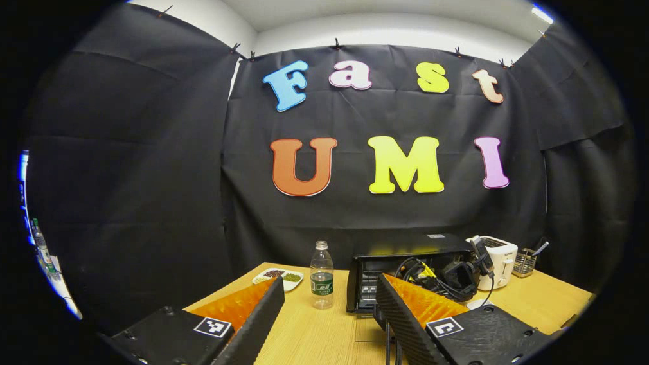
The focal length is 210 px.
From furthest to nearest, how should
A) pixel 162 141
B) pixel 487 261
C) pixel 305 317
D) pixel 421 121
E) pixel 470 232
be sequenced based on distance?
pixel 421 121 > pixel 470 232 > pixel 162 141 > pixel 305 317 > pixel 487 261

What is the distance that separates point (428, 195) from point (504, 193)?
40.9 centimetres

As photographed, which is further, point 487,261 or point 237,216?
point 237,216

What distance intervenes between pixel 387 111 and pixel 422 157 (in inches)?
11.54

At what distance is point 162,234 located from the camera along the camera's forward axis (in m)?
0.569

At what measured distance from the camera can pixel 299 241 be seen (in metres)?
0.850

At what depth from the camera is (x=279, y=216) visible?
0.872m

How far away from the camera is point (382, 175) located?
0.847m

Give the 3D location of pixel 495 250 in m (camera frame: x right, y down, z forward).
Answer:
(0.451, 0.202, 0.375)

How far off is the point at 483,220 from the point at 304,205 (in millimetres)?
813

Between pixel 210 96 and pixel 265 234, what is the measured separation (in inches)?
30.84

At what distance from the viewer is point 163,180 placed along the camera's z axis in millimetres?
601

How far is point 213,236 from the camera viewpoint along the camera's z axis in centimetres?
78.6

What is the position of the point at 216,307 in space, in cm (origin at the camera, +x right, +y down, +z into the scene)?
(-6.1, 7.7, 8.2)

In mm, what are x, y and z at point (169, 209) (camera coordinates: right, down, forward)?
(-592, 107, 616)

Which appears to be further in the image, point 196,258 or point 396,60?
point 396,60

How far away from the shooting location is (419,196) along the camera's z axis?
31.95 inches

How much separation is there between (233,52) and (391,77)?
0.895 metres

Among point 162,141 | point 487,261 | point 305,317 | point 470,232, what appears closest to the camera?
point 487,261

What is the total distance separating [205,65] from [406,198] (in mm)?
1191

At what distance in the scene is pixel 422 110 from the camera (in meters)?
0.857

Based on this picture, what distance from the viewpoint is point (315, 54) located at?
95.5cm

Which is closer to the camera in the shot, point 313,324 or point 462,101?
point 313,324
